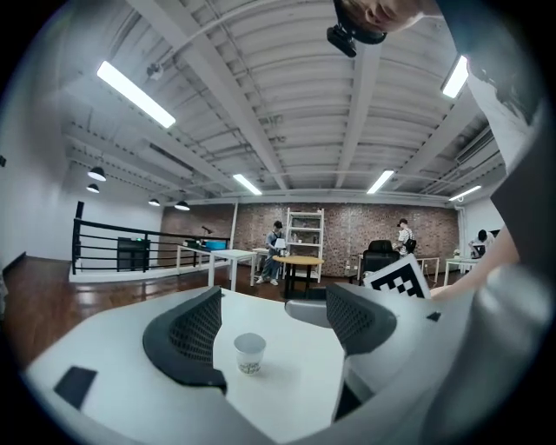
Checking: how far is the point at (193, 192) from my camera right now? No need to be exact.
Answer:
about 458 cm
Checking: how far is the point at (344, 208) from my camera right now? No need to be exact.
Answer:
about 396 cm
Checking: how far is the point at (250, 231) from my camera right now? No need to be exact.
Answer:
about 471 cm
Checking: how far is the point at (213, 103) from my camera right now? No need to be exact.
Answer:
about 150 cm
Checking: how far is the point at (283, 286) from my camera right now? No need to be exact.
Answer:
about 287 cm
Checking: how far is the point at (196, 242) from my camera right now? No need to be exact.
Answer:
about 276 cm
